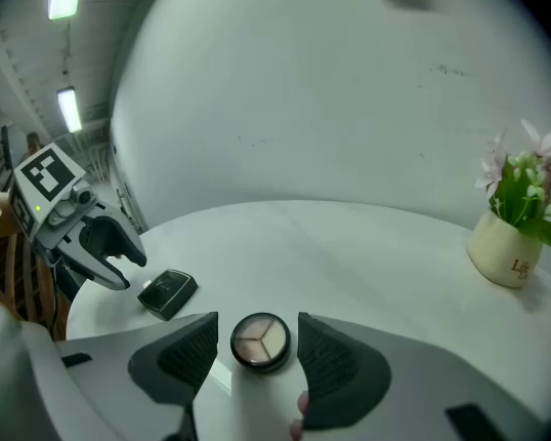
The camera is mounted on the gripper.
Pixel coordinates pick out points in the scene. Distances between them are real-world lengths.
distance the spot at x=299, y=177 to the spot at x=130, y=231: 41.6cm
the spot at x=299, y=177 or the spot at x=131, y=294 farther away: The spot at x=299, y=177
the spot at x=222, y=169 depth value: 61.3cm
the spot at x=117, y=178 z-depth: 263.0cm
sensor-to-spot at x=130, y=231 distance: 16.7cm
the spot at x=159, y=295 distance from lens: 15.0cm
depth reading for the spot at x=337, y=189: 40.1cm
